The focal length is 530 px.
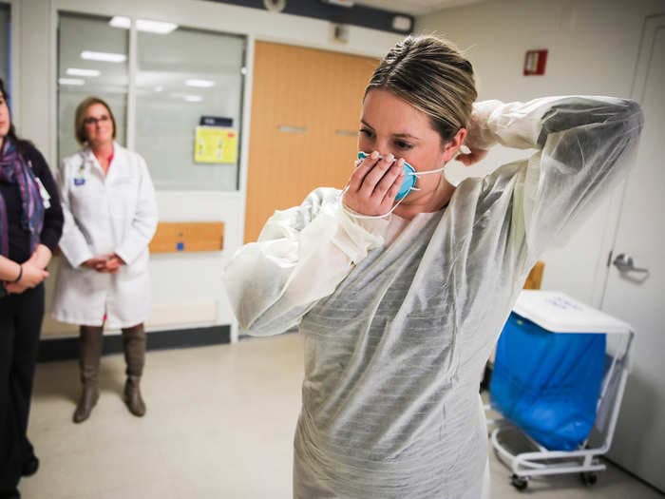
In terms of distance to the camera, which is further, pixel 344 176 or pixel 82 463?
pixel 344 176

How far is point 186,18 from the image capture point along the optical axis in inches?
133

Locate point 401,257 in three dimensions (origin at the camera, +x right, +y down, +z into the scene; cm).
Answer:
(14, 2, 106)

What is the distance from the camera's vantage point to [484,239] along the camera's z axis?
3.48 feet

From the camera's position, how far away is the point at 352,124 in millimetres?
4363

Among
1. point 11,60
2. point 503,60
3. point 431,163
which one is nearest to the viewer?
point 431,163

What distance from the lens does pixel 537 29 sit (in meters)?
3.28

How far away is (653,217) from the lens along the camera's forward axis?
2.66 m

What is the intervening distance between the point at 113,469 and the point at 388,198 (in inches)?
85.5

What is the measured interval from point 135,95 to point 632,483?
3.61m

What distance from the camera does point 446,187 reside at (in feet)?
3.85

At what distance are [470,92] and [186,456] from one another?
2262mm

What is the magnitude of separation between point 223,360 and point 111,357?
29.3 inches

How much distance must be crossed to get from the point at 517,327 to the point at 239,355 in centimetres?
199

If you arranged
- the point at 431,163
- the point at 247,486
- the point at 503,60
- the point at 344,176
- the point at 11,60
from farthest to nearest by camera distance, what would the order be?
the point at 344,176 > the point at 503,60 > the point at 11,60 > the point at 247,486 > the point at 431,163

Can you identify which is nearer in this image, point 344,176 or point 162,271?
point 162,271

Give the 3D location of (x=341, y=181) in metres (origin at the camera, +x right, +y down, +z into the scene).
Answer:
(0.08, -0.58, 4.45)

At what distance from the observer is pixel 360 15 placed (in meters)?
4.02

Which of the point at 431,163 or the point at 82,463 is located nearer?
the point at 431,163

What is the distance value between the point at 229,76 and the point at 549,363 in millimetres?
2735

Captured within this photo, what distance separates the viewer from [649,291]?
2.68 meters

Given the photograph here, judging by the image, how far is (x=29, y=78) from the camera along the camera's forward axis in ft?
9.98

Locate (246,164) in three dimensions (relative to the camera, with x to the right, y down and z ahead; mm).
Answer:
(-623, -613, 3832)
